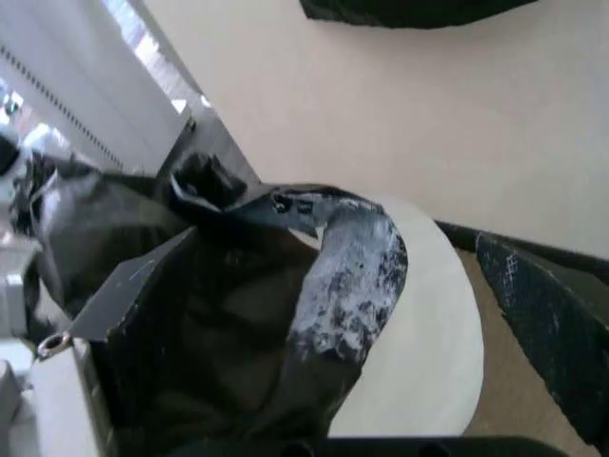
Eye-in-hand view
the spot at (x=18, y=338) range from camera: 9.9 inches.
